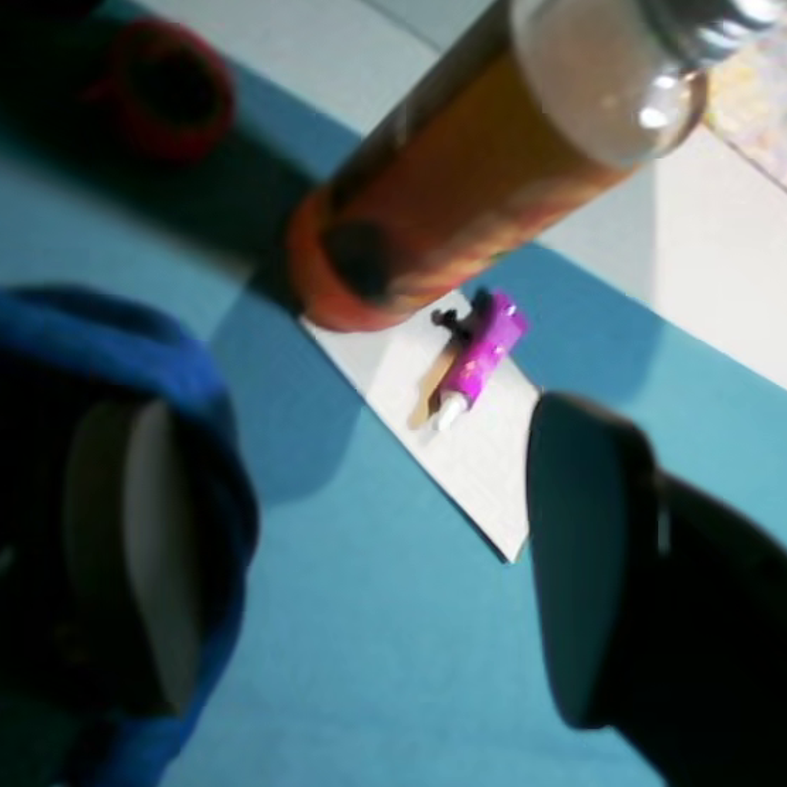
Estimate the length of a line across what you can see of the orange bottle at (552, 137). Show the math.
True size ≈ 6.0 cm
Edge pixels: (456, 41), (607, 192)
Size in the image = √((607 − 456)² + (192 − 41)²) = 214 px
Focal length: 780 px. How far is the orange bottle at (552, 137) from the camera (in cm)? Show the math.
Distance from the camera = focal length × true size ÷ size in the image = 780 × 6.0 ÷ 214 = 21.9 cm
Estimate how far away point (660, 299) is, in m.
0.442
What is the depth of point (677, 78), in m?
0.195
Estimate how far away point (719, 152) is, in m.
0.515
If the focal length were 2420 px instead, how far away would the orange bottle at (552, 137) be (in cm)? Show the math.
Distance from the camera = focal length × true size ÷ size in the image = 2420 × 6.0 ÷ 214 = 67.9 cm
